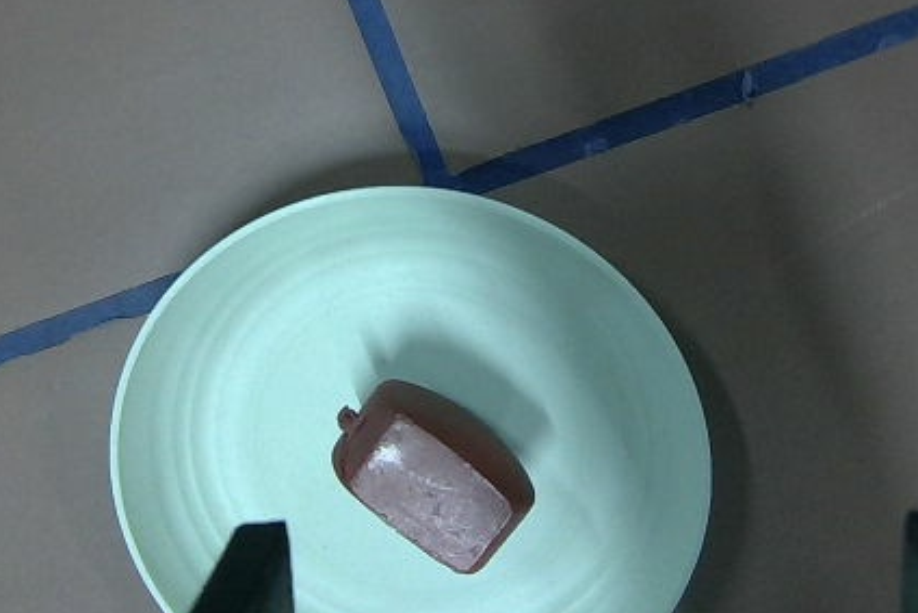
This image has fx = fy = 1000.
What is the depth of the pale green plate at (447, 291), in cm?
32.9
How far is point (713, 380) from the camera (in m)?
0.347
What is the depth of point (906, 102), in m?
0.325
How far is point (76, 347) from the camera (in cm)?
35.6
